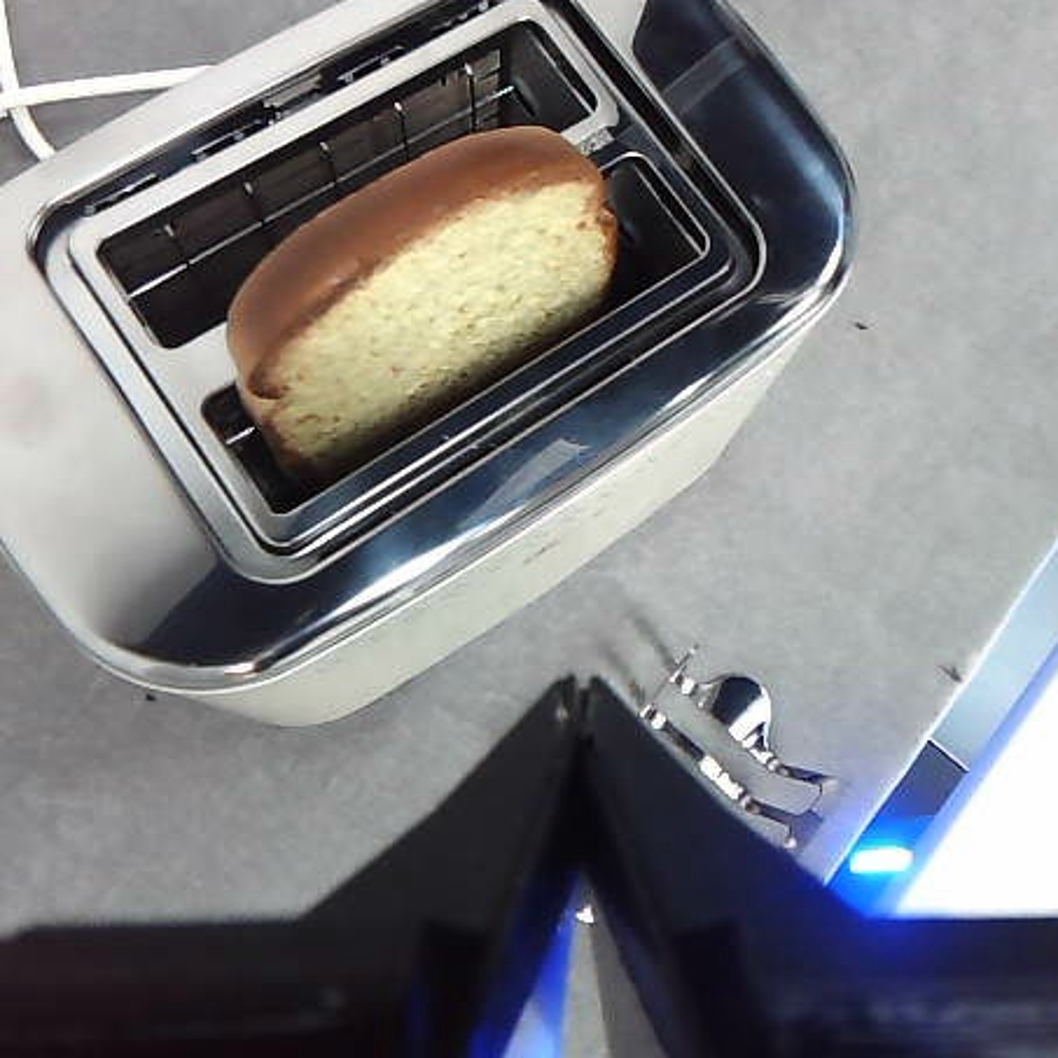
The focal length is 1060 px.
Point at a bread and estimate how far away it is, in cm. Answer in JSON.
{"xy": [423, 286], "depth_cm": 24.9}
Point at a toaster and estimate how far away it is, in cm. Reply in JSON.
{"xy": [230, 585], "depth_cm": 26.1}
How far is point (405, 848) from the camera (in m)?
0.089
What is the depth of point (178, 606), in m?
0.258
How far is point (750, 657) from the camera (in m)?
0.452
